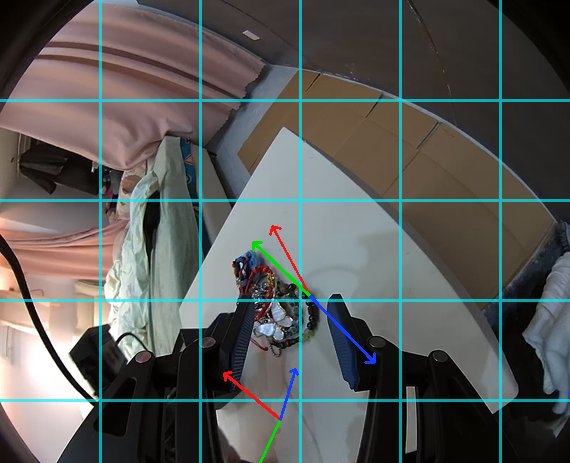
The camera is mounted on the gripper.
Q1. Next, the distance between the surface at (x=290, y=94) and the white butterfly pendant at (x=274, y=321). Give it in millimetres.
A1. 1199 mm

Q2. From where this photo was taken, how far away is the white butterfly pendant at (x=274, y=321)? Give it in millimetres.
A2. 210 mm

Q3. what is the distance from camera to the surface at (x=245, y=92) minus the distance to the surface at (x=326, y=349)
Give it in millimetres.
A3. 1116 mm

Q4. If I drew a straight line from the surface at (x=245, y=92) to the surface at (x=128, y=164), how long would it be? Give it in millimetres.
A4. 983 mm

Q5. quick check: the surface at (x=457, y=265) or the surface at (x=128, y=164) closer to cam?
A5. the surface at (x=457, y=265)

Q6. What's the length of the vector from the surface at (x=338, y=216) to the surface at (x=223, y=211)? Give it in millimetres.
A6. 837 mm

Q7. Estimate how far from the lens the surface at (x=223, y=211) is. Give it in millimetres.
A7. 943 mm

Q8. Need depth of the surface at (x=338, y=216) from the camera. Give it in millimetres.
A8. 184 mm

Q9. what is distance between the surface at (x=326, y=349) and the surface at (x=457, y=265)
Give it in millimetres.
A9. 451 mm

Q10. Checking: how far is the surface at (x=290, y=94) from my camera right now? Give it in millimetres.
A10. 998 mm

